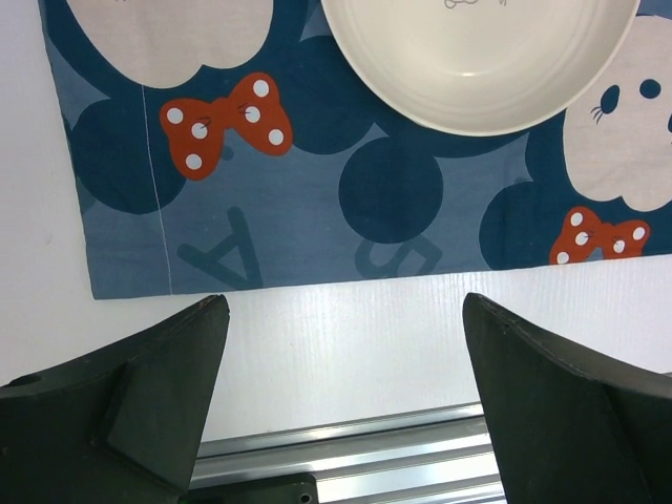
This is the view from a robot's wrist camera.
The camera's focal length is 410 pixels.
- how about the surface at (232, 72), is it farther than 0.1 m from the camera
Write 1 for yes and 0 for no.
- 1
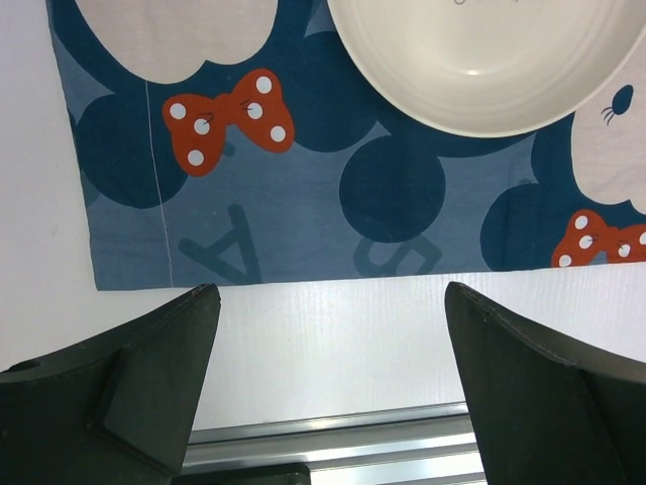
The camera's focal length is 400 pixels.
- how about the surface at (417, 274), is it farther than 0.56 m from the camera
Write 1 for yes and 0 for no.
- 0
